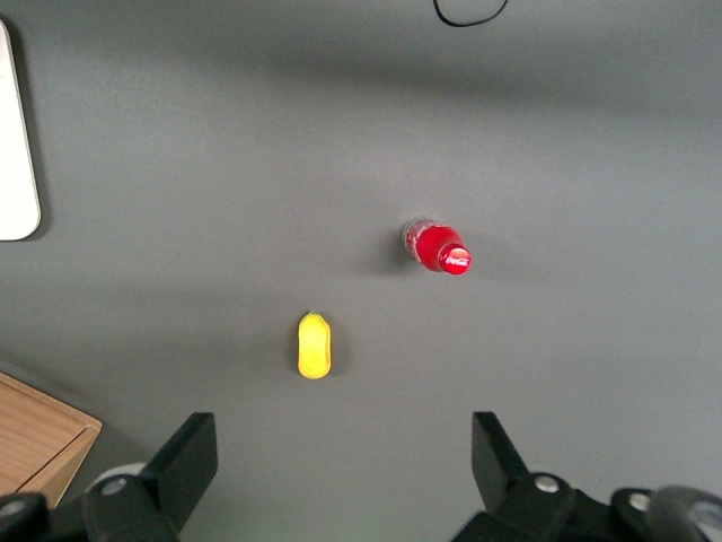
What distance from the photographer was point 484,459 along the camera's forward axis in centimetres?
12.7

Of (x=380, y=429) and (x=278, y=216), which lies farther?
(x=380, y=429)

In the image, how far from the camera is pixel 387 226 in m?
0.597

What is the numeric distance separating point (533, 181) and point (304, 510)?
0.583 m

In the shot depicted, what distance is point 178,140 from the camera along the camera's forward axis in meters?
0.560

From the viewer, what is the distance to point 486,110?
0.579 metres

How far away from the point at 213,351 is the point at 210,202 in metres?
0.204

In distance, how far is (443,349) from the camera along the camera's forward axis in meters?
0.636

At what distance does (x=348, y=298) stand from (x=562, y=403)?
14.17 inches

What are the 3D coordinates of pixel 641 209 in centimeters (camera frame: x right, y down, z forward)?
(37.4, -8.0, 61.6)

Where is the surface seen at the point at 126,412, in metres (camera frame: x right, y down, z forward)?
(-0.336, 0.202, 0.628)

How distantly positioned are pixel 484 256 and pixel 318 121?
11.20 inches

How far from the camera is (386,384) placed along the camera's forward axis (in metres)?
0.642

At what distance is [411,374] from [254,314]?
0.237 m

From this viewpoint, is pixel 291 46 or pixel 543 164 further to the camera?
pixel 543 164

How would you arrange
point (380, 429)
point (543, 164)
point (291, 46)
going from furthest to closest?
point (380, 429) > point (543, 164) > point (291, 46)

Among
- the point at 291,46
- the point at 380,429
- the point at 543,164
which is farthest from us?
the point at 380,429

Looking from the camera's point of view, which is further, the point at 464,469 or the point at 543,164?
the point at 464,469

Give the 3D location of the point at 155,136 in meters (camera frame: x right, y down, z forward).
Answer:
(-0.263, -0.163, 0.557)

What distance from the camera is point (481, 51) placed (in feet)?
1.849

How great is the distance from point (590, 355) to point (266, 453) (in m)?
0.492

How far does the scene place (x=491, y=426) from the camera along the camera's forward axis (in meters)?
0.129

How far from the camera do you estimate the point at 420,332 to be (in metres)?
0.629
